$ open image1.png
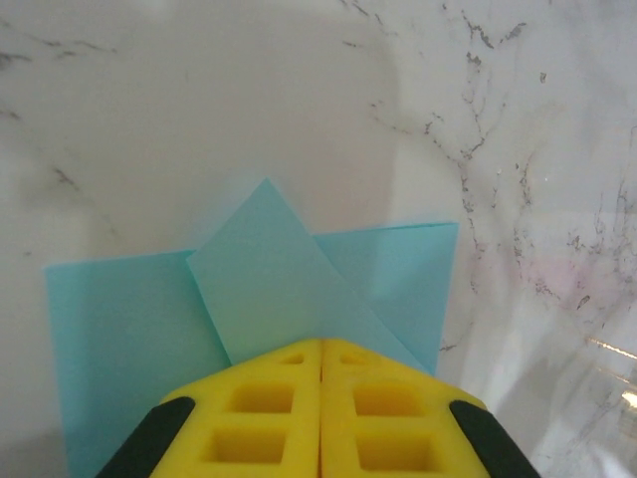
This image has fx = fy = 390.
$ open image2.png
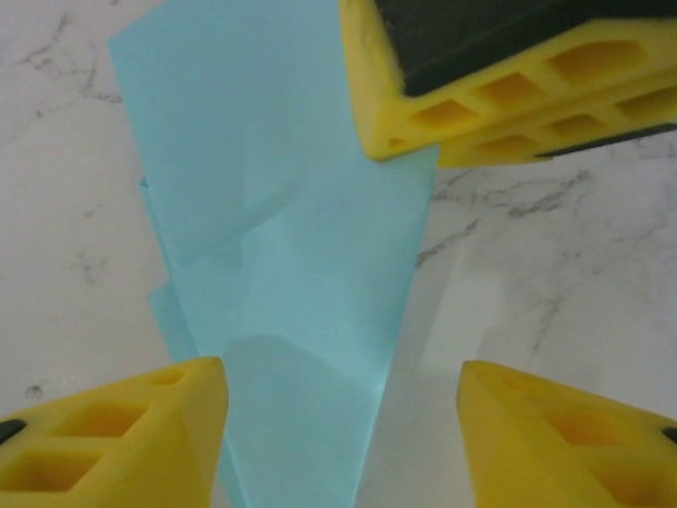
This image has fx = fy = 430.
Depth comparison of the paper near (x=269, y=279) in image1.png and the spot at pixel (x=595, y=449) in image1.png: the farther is the spot at pixel (x=595, y=449) in image1.png.
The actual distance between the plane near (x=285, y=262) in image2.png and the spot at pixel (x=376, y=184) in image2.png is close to 3.4 cm.
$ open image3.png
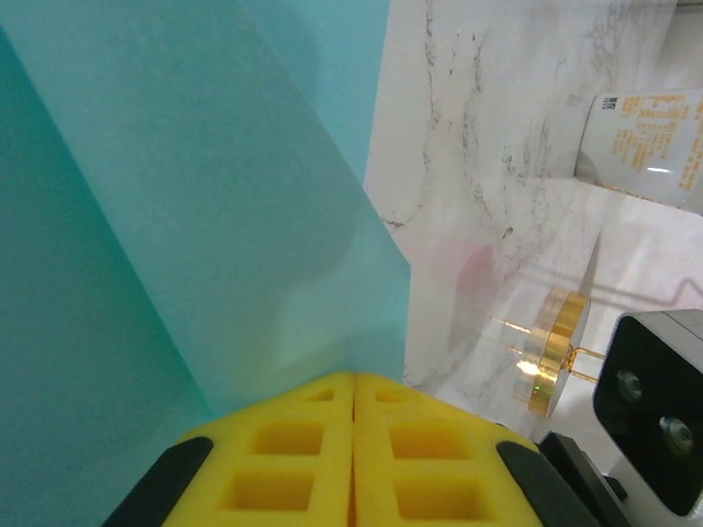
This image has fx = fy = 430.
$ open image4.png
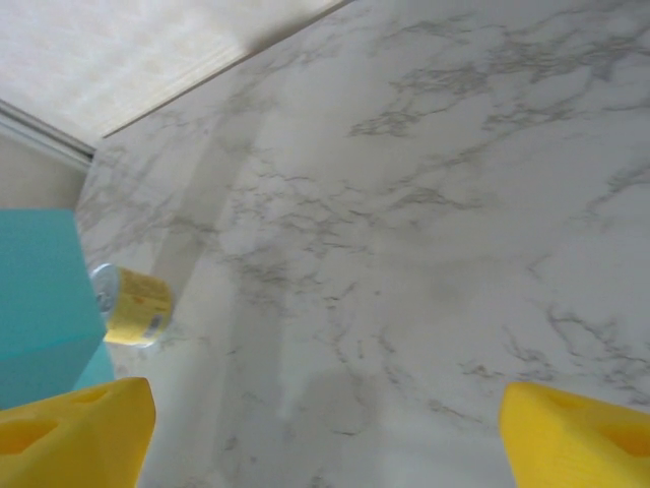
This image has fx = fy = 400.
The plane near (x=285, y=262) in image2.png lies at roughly 12.0 cm from the camera.
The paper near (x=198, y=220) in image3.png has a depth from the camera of 6.3 cm.
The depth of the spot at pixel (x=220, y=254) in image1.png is 7.2 cm.
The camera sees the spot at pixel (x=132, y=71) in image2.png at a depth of 15.5 cm.
